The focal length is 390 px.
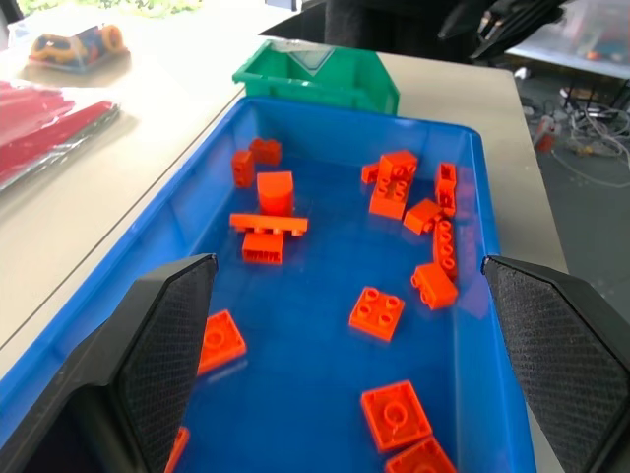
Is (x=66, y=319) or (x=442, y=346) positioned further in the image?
(x=442, y=346)

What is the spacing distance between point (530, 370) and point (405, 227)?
248 millimetres

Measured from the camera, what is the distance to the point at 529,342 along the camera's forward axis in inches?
3.08

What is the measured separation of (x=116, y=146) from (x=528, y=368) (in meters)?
0.444

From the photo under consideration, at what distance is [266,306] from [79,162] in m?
0.278

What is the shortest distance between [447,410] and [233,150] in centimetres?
26.0

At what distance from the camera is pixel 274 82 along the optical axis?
14.19 inches

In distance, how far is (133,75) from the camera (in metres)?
0.556

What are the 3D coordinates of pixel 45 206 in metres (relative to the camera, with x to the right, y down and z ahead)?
(-0.239, -0.033, 0.341)

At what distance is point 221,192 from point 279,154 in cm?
7.4

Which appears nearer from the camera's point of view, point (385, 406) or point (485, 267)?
point (485, 267)

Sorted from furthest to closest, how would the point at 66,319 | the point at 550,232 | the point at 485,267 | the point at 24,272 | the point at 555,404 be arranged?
the point at 550,232 > the point at 24,272 > the point at 66,319 > the point at 485,267 > the point at 555,404

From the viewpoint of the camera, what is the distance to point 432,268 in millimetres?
271

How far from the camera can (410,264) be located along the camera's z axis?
0.292 metres

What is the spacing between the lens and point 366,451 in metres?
0.200

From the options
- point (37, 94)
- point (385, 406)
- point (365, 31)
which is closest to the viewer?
point (385, 406)

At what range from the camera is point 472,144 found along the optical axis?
1.061 feet

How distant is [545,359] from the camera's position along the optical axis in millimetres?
73

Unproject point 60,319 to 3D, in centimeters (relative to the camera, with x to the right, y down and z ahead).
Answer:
(-12.1, 3.7, 18.3)

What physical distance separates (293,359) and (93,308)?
0.115 metres

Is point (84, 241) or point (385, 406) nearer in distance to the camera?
point (385, 406)

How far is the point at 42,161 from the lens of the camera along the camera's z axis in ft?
1.229

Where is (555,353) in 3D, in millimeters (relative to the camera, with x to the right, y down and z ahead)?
(45, 20, 71)
